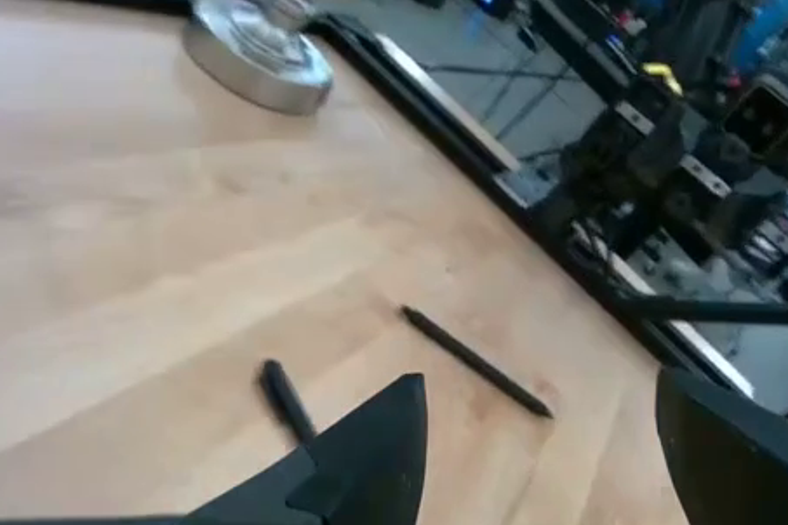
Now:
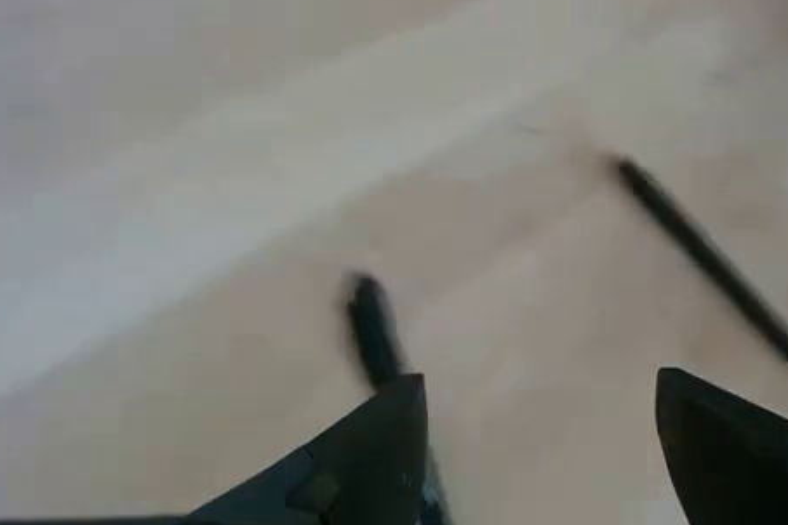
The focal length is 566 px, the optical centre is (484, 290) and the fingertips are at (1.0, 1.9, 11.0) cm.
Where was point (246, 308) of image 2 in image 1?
[198, 379]
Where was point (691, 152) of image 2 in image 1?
[442, 305]
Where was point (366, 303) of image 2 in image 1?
[273, 376]
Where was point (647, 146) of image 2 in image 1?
[416, 302]
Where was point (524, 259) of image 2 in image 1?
[361, 357]
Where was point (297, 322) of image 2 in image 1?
[231, 387]
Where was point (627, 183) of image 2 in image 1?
[410, 320]
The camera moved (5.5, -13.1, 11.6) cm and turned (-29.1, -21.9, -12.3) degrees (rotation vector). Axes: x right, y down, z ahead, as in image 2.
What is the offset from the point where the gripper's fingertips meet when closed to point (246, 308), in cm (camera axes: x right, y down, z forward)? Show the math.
Same point in image 1: (198, 379)
Lens distortion: small
Corrected for the turn = (198, 379) rotated by (29.1, 21.9, 12.3) degrees = (447, 48)
Disparity in y = 48 - 308 = -260 px
Pixels from centre = 48 - 290 = -242 px
Depth = (focal length * move down - pixels from centre * move ahead) / disparity = (566 * (-13.1) - (-242) * 11.6) / (-260) = (-7414.6 - (-2807.2)) / (-260) = -4607.4 / (-260) = 17.7 cm
Right of the camera = (x - centre x) * depth / focal length = (246 - 484) * 17.7 / 566 = -7.4 cm
Down from the camera = (y - centre y) * depth / focal length = (308 - 290) * 17.7 / 566 = 0.6 cm
Offset = (right, down, depth) - fingertips = (-7.4, 0.6, 17.7) - (1.0, 1.9, 11.0) = (-8.4, -1.3, 6.7) cm
Between the fingers? no
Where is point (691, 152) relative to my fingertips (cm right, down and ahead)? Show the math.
Same point in image 1: (442, 305)
Lens distortion: small
Corrected for the turn = (442, 305) rotated by (29.1, 21.9, 12.3) degrees = (710, 1)
Disparity in y = 1 - 152 = -151 px
Pixels from centre = 1 - 290 = -289 px
Depth = (focal length * move down - pixels from centre * move ahead) / disparity = (566 * (-13.1) - (-289) * 11.6) / (-151) = (-7414.6 - (-3352.4)) / (-151) = -4062.2 / (-151) = 26.9 cm
Right of the camera: about 9.9 cm
Down from the camera: about -6.7 cm
Offset = (right, down, depth) - fingertips = (9.9, -6.7, 26.9) - (1.0, 1.9, 11.0) = (8.9, -8.6, 15.9) cm
Between the fingers? no
